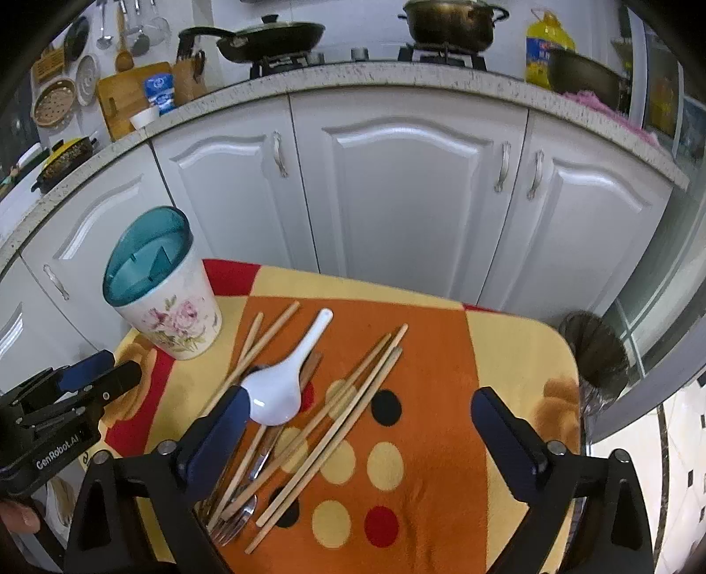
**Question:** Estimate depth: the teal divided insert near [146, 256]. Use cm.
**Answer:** 25.0 centimetres.

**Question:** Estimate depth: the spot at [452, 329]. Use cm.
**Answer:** 27.8 centimetres.

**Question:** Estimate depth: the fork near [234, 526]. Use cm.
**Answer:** 15.8 centimetres.

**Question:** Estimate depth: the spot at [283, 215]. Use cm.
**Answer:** 62.2 centimetres.

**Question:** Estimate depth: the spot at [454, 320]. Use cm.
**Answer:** 28.5 centimetres.

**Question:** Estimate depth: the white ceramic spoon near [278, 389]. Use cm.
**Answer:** 22.2 centimetres.

